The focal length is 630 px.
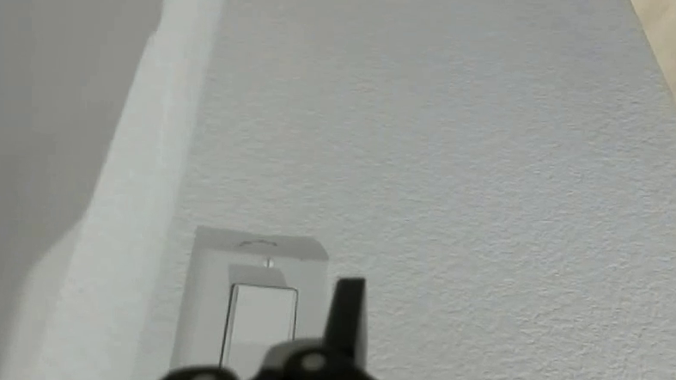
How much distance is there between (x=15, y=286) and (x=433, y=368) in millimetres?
205

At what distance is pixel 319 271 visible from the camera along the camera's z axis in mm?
344

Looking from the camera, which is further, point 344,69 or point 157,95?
point 344,69

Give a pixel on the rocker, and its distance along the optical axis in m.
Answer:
[264, 312], 0.320 m

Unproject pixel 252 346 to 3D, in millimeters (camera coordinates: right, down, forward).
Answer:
(-41, 76, 308)

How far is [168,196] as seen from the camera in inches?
14.38

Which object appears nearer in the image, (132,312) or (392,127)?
(132,312)

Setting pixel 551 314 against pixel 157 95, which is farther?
pixel 157 95

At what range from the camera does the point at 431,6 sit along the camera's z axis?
52.3 cm

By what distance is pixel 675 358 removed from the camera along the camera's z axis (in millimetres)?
341

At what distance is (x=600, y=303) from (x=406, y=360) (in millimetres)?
128

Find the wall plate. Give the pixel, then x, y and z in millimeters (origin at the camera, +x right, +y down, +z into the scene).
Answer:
(204, 303), at (-66, 57, 322)

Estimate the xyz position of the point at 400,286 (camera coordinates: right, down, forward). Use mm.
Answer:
(35, 54, 350)

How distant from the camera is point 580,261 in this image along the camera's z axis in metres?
0.376

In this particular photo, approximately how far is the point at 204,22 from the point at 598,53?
1.029 ft

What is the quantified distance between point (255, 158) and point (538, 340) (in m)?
0.199

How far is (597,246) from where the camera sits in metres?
0.385

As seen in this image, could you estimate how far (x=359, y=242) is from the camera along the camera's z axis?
36.6 centimetres

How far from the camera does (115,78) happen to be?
15.72 inches
